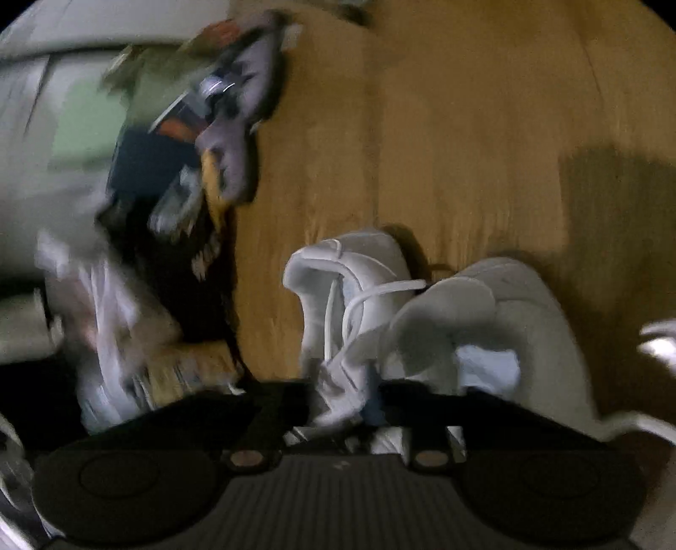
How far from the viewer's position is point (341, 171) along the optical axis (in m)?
0.30

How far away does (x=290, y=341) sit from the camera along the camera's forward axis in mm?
422

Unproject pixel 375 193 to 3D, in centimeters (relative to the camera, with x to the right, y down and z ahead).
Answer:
(3.1, -8.2, 26.1)

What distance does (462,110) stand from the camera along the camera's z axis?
0.18 meters

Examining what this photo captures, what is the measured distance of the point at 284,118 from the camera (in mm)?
396

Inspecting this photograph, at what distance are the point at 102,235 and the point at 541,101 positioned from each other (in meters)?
0.84

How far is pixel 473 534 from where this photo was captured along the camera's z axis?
1.33 inches

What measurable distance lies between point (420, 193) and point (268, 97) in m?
0.35

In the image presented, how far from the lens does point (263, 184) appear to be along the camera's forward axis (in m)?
0.46

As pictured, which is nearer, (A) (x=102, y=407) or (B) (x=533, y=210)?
(B) (x=533, y=210)

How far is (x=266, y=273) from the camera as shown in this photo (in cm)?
46.9

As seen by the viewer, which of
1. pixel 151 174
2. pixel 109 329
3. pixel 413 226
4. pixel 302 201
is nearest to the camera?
pixel 413 226

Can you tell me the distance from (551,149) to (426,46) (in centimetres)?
13.7

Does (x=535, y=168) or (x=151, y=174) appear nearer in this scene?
(x=535, y=168)

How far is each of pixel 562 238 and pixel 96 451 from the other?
0.681 ft

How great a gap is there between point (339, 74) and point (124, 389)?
2.176 ft

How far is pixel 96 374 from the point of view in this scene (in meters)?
0.53

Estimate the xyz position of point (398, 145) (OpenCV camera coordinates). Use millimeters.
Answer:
(48, -114, 233)

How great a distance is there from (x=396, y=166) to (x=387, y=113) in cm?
5.2

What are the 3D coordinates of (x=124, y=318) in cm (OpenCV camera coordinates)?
(-40.1, 5.5, 49.2)

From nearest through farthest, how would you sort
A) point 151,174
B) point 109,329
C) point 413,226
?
point 413,226, point 109,329, point 151,174

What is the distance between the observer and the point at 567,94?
0.12 m

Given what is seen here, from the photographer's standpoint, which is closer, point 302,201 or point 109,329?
point 302,201
